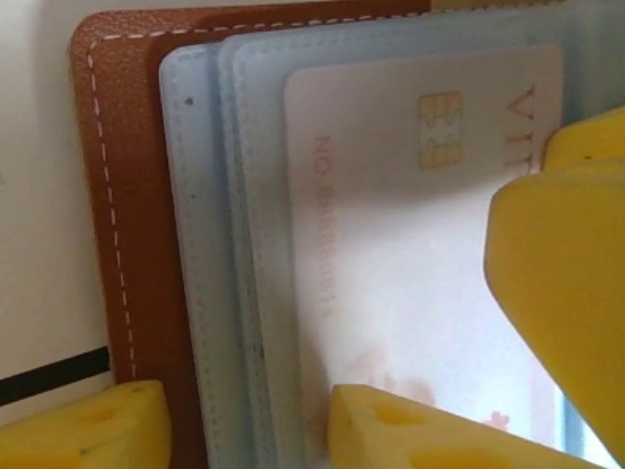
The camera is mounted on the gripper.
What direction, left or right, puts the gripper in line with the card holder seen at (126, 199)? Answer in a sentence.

I'd say left.

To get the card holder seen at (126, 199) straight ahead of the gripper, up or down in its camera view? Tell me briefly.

Up in the wrist-cam view.

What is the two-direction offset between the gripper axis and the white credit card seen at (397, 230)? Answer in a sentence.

Move the gripper 2.2 cm to the right and 2.5 cm up.

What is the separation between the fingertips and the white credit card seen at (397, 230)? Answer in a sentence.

Distance is 3.6 cm.

